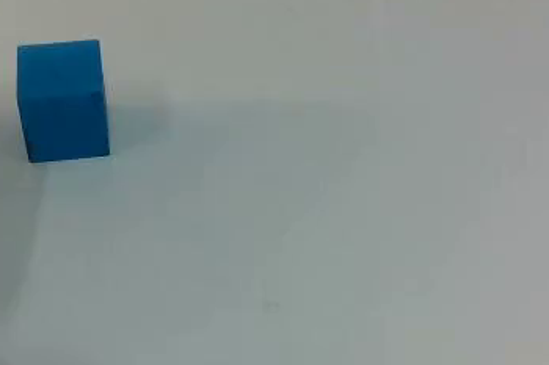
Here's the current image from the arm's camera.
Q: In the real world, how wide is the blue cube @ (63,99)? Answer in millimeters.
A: 50
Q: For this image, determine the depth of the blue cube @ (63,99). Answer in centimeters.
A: 54.0
